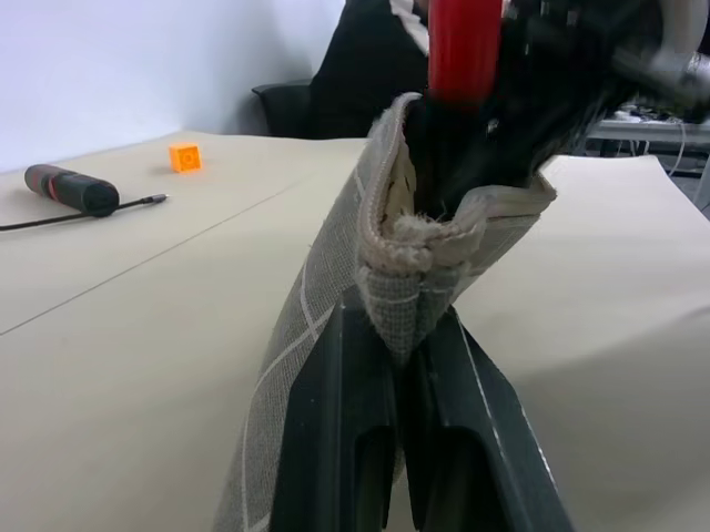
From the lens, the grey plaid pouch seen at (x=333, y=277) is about 10.6cm away.
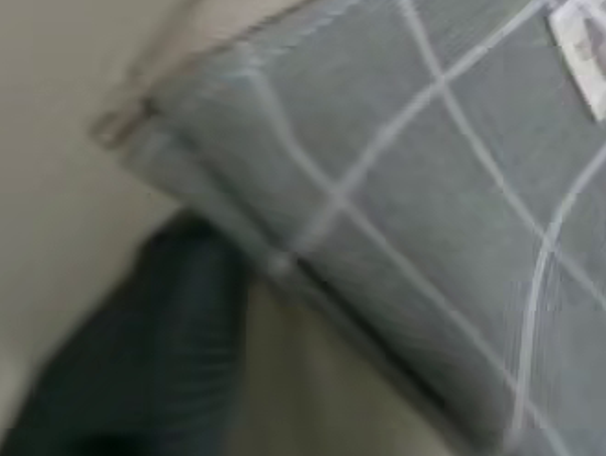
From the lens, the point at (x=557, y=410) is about 10.7cm away.
